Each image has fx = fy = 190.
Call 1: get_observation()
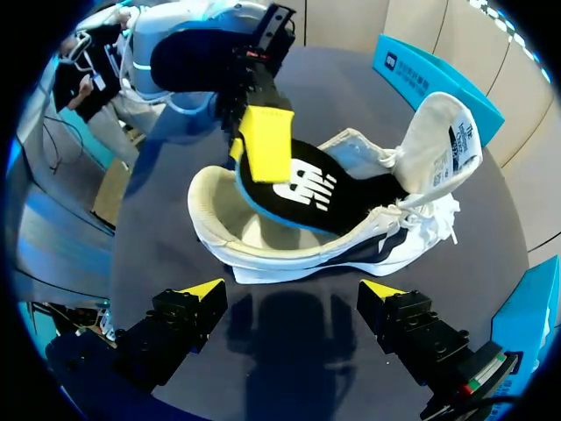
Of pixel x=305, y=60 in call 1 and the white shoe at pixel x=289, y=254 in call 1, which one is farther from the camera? Pixel x=305, y=60 in call 1.
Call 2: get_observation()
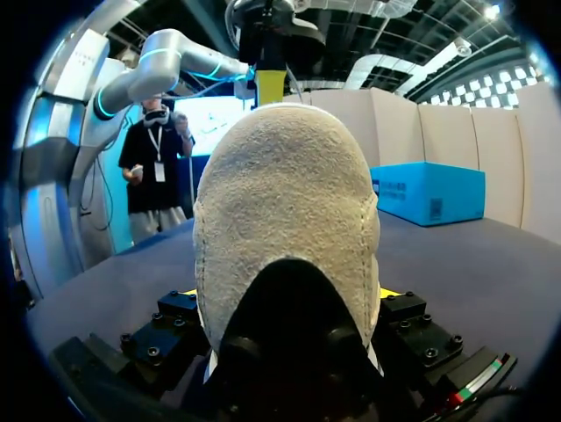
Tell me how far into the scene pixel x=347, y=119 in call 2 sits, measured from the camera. 1673 mm.
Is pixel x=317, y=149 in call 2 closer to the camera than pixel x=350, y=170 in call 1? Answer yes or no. Yes.
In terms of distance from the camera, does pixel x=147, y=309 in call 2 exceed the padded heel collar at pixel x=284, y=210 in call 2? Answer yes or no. Yes.
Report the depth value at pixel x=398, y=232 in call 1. 134 mm.
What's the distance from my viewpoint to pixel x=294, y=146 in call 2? 63 mm.
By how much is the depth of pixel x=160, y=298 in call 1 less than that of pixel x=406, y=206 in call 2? 333 mm.
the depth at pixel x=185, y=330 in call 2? 57 mm.
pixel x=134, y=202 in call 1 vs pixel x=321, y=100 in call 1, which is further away Pixel x=321, y=100 in call 1.
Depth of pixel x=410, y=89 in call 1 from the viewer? 313 mm.
